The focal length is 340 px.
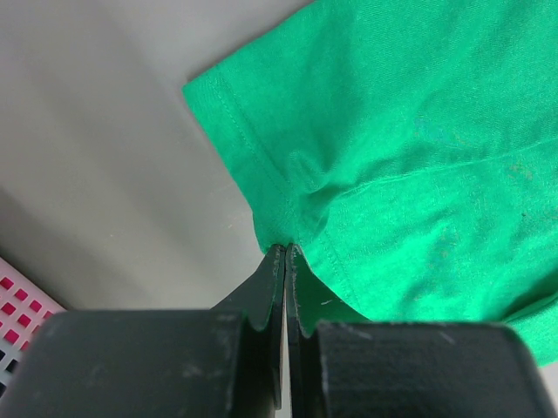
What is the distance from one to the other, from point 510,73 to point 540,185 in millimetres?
63

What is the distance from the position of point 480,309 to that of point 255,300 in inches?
7.33

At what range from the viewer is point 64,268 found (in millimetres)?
219

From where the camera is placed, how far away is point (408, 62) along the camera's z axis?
14.5 centimetres

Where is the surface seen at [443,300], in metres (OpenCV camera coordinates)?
(0.099, 0.056, 0.208)

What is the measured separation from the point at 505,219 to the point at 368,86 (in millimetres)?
110

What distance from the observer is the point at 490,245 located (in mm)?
192

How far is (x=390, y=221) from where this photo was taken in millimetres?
191

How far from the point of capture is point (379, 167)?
17.4 cm

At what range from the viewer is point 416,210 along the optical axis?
0.19m

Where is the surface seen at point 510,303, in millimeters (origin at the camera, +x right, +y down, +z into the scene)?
(145, 60, 215)

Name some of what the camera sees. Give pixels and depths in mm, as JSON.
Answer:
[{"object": "green cloth", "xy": [418, 131], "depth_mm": 164}]

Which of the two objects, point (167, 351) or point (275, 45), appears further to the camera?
point (275, 45)

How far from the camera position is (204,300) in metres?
0.23

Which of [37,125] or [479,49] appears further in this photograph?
[37,125]

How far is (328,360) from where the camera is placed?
0.03 metres

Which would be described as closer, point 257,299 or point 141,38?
point 257,299

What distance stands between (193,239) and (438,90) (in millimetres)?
154
